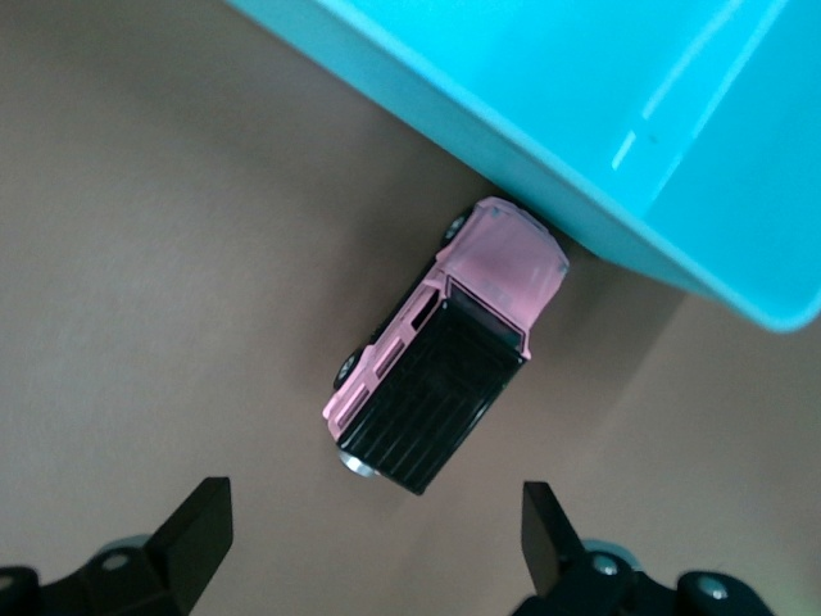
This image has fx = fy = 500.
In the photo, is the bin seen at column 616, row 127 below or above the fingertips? above
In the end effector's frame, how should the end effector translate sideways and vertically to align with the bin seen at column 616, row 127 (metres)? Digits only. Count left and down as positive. -0.104, -0.135
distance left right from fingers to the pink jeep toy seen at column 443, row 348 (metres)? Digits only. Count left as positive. -0.023
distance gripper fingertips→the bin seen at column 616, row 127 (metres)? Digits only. 0.186
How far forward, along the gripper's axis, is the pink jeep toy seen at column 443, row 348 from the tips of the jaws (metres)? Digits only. 0.032
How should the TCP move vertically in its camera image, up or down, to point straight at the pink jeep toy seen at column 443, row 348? up
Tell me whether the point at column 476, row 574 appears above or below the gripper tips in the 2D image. below
